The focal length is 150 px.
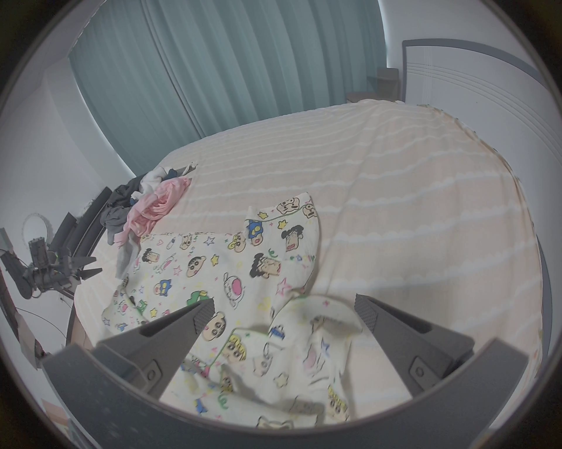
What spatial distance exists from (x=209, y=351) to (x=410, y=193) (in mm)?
448

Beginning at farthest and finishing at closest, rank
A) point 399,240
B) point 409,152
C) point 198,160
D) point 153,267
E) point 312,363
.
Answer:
1. point 198,160
2. point 153,267
3. point 409,152
4. point 399,240
5. point 312,363

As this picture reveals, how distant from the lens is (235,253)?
0.285m

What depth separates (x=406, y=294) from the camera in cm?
16.3

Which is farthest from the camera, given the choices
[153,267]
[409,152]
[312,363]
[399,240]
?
[153,267]

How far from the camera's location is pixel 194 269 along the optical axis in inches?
11.24

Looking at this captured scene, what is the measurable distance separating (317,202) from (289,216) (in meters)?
0.067

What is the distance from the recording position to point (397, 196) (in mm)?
249

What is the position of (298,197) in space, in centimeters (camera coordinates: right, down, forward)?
(3.9, -5.9, 32.5)

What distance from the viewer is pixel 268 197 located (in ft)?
1.215

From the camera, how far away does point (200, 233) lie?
33.3cm

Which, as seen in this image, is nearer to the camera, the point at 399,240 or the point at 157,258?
the point at 399,240

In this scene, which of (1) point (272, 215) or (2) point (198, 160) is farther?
(2) point (198, 160)

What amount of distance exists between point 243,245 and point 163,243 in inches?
10.67

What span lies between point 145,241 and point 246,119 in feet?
4.208

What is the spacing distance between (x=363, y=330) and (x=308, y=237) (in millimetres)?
161

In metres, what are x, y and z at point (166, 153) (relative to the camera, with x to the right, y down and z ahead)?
(-1.434, -0.896, 1.510)

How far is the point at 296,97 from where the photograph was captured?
0.993 m

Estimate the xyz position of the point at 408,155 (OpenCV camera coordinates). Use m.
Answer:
(0.297, -0.163, 0.269)

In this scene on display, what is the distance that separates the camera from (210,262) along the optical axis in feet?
0.939

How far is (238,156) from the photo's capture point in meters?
0.596

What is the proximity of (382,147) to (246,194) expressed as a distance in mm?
391

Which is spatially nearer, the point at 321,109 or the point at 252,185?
the point at 252,185
